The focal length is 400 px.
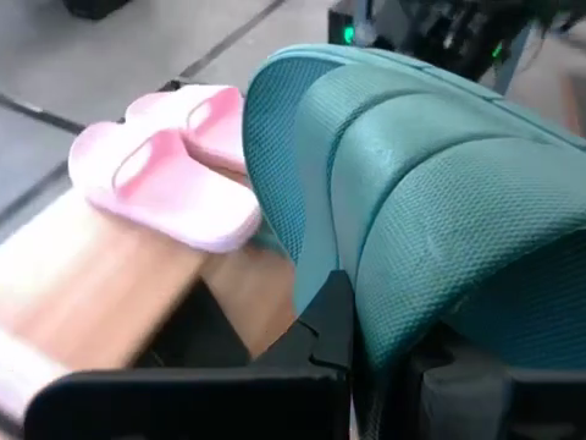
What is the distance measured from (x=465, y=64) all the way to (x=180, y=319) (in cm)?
42.3

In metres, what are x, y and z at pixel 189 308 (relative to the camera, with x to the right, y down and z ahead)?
(-0.127, 0.110, 0.505)

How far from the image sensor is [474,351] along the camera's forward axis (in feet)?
0.20

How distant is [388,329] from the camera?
7.1 cm

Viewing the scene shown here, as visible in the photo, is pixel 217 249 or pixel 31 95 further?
pixel 31 95

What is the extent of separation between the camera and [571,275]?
0.09m

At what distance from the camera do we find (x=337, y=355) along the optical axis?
6.3cm

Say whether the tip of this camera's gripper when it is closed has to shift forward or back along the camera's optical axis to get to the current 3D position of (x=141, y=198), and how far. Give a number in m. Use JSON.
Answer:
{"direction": "forward", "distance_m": 0.321}

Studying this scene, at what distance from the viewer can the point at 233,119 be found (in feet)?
1.67

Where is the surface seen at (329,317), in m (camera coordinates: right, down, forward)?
(0.007, 0.019, 0.077)

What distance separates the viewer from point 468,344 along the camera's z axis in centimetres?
6.4

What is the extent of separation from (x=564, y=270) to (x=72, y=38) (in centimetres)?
316.1

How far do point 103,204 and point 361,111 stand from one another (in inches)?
16.78

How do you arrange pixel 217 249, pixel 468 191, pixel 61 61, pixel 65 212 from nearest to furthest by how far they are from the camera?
pixel 468 191 < pixel 217 249 < pixel 65 212 < pixel 61 61

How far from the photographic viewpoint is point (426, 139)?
0.09 meters

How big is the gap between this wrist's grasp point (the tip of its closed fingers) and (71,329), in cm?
34.3

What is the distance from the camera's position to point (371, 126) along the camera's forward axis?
98 mm

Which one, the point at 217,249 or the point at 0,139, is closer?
the point at 217,249

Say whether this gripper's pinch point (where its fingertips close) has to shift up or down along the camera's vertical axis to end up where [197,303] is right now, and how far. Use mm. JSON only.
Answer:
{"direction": "down", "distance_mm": 85}

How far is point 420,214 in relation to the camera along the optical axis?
0.249 feet

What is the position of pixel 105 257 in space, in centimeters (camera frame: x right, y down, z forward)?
(-18.9, 3.8, 41.8)

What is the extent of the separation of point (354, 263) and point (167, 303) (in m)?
0.32

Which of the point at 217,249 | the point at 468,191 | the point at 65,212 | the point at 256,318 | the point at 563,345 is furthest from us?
the point at 256,318

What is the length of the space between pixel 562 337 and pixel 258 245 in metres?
0.50

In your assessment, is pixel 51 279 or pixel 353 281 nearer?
pixel 353 281

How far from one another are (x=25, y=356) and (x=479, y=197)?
0.40m

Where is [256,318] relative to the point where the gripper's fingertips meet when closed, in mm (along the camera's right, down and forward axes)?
(-66, 109, 417)
